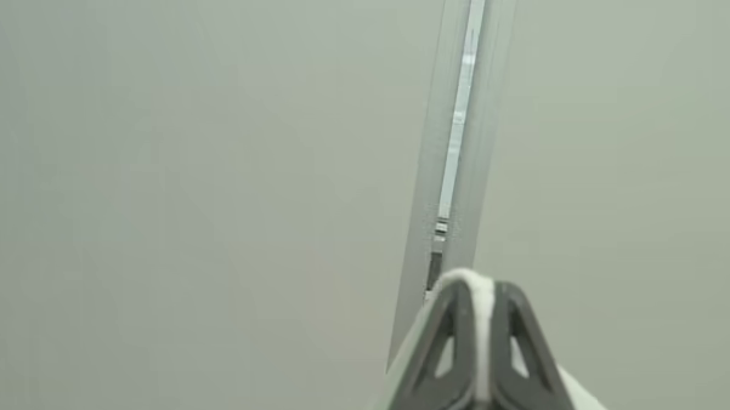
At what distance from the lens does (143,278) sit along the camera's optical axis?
642 mm

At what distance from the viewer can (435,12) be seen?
2.337 ft

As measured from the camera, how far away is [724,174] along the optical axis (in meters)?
0.76

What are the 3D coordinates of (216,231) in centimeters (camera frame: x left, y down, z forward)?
(15.4, 2.9, 65.7)

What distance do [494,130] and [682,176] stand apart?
274mm

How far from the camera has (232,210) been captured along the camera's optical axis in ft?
2.17

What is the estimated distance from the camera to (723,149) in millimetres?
759

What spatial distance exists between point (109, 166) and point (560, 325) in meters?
0.54

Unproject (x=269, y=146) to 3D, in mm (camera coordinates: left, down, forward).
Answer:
(101, -62, 673)

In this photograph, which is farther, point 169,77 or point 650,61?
point 650,61

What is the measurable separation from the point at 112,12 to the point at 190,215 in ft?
0.71

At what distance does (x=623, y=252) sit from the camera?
72.6 cm

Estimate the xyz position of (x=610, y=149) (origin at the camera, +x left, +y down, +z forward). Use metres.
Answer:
(-0.314, -0.073, 0.732)

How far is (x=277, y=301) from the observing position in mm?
661

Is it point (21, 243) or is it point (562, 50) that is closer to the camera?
point (21, 243)

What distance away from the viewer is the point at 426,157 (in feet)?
2.29

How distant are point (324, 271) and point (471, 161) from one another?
0.706 ft

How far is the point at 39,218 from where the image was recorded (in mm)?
632

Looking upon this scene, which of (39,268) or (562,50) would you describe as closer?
(39,268)

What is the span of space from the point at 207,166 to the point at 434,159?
9.78 inches

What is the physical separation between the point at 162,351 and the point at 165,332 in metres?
0.02
